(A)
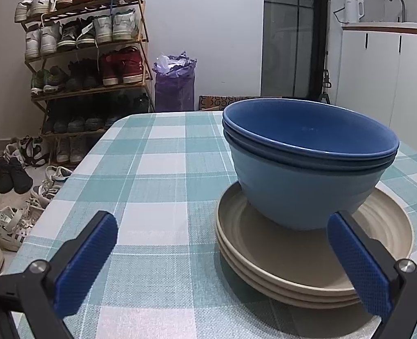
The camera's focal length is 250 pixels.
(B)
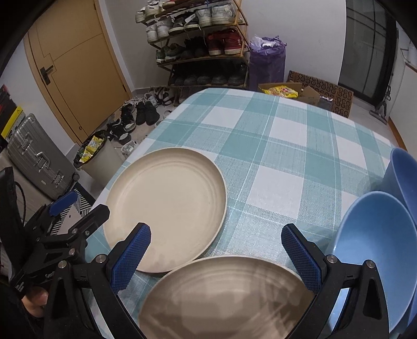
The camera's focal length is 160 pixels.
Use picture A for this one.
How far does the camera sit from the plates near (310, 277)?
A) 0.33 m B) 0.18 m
B

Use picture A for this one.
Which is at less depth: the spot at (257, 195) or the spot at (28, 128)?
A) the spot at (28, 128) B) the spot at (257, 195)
B

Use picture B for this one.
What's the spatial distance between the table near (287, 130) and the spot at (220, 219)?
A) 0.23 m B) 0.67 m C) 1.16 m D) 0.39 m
A

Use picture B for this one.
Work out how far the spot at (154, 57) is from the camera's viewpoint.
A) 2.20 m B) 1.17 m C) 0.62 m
B

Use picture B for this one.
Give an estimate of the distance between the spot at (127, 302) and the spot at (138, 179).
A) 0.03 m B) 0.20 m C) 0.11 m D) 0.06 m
B

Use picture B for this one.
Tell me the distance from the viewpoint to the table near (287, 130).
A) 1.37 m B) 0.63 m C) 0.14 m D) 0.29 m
D

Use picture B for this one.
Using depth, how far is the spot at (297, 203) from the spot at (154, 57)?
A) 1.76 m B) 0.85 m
A

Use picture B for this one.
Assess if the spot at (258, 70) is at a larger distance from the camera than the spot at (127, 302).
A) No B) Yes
B

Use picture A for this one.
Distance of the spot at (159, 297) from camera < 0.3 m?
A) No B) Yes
B

